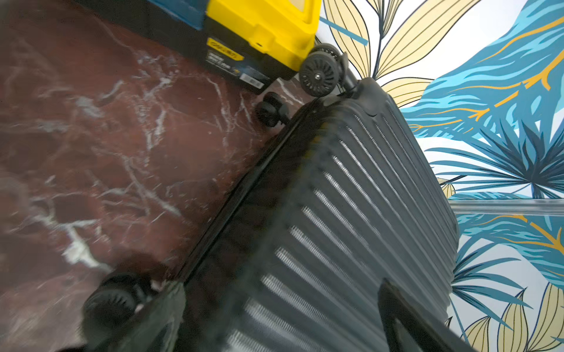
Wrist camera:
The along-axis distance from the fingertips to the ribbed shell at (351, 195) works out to 0.110 m.
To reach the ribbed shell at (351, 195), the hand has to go right.
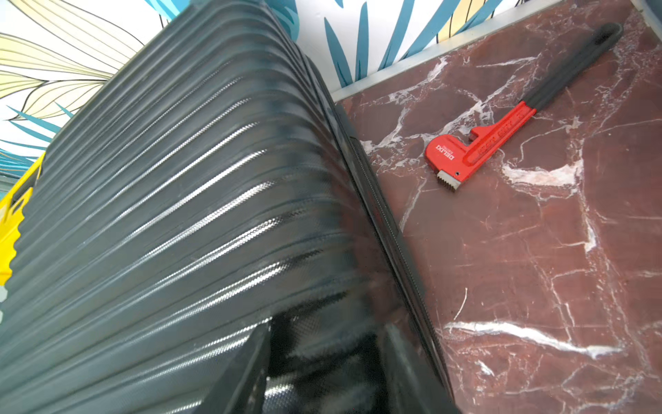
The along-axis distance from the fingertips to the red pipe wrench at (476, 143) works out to 0.202 m.
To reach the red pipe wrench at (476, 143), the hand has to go right.
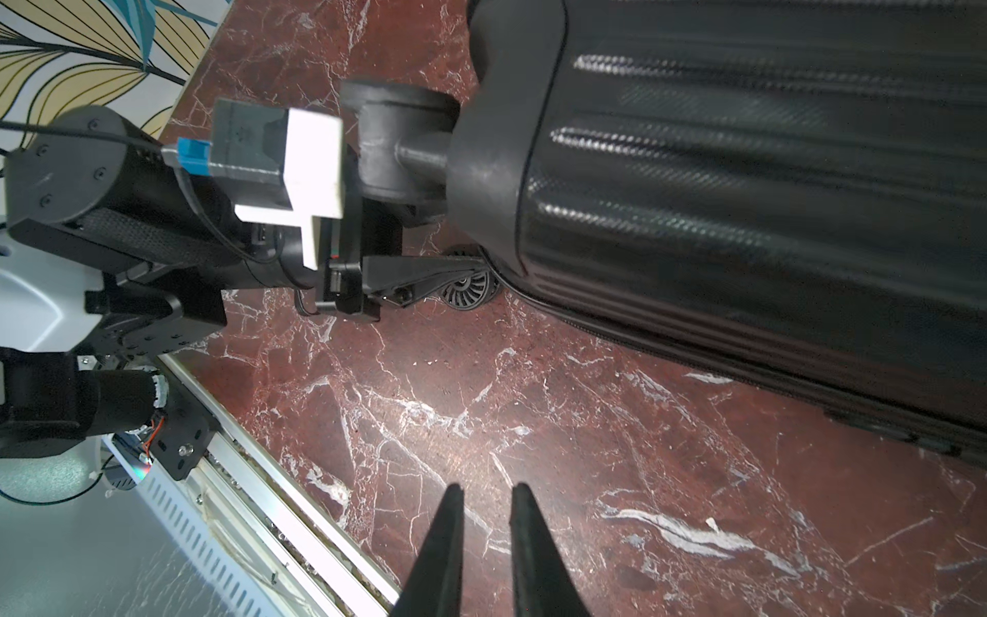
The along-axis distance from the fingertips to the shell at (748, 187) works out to 0.023 m.
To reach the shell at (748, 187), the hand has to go right.
